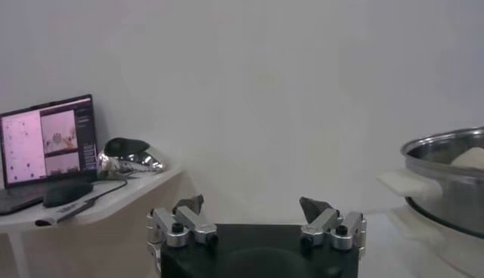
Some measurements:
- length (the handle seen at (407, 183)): 7.9 centimetres
